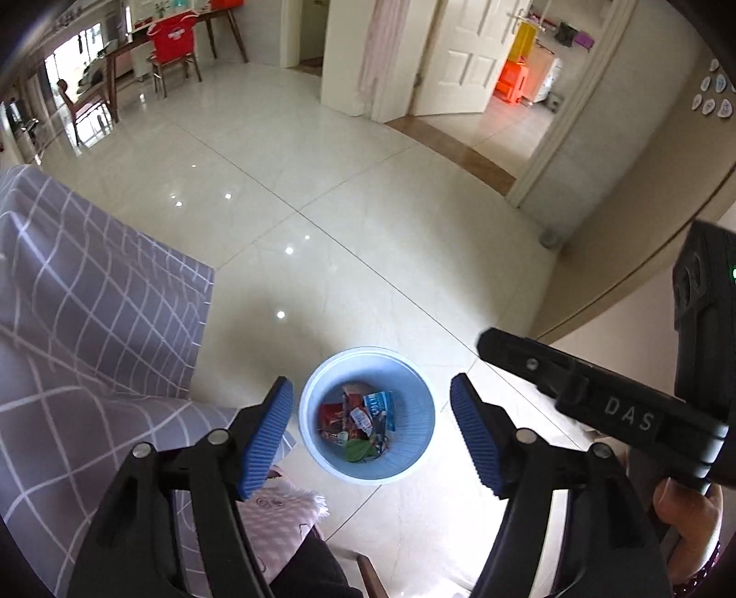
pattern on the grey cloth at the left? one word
Checked
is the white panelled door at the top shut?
No, it's open.
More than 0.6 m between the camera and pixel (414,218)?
yes
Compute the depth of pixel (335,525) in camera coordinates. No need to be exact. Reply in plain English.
From the lens, pixel (335,525) is about 0.55 m away.
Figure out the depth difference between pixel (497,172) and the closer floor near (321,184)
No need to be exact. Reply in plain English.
The offset in depth of pixel (497,172) relative to the floor near (321,184) is 0.27 m.
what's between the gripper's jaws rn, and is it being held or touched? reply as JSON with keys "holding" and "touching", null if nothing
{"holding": null, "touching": null}
